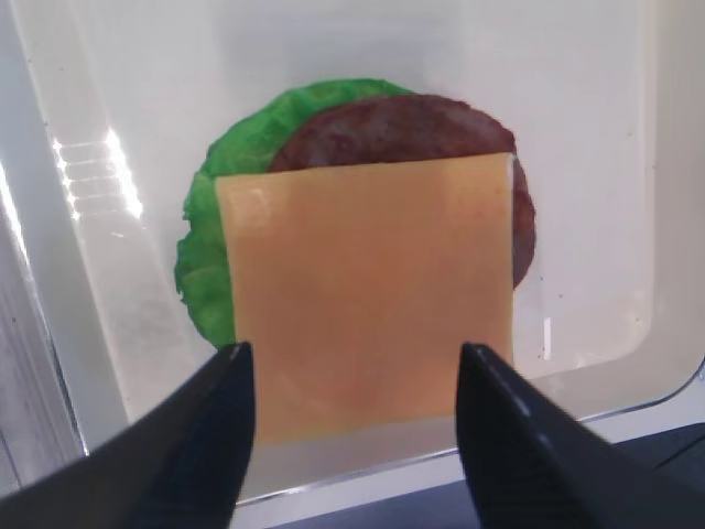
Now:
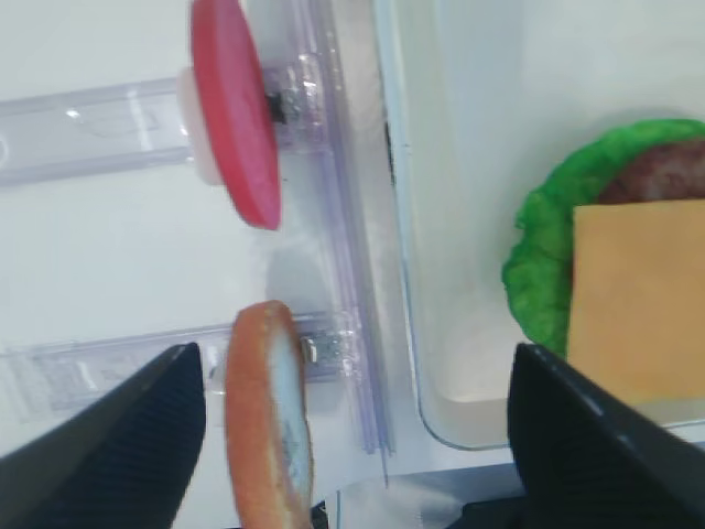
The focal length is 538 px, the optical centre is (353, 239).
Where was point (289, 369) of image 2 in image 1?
out of view
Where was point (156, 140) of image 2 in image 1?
out of view
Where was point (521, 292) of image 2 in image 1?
[209, 304]
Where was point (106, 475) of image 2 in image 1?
on the gripper
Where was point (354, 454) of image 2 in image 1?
out of view
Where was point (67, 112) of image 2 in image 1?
out of view
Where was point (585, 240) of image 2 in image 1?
[233, 221]
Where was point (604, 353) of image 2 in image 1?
[282, 371]
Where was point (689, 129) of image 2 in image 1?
[371, 90]
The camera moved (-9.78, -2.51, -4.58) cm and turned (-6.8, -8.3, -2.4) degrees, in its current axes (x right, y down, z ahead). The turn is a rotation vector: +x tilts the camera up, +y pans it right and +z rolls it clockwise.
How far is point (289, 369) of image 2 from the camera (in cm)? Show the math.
Same point in image 1: out of view, so can't triangulate
Depth: about 21.8 cm
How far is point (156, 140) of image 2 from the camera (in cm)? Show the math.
Same point in image 1: out of view, so can't triangulate
Depth: about 23.1 cm
